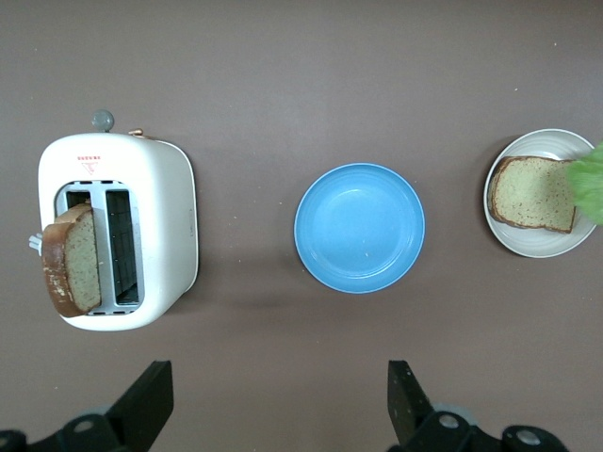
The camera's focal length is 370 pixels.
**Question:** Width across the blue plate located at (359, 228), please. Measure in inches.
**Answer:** 7.8 inches

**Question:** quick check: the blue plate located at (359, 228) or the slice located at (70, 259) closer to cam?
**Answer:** the slice

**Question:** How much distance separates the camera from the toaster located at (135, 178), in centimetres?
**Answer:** 39.0 centimetres

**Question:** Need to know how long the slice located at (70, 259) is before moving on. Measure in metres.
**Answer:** 0.104 metres

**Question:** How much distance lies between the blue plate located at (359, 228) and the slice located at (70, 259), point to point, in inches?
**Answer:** 15.0 inches

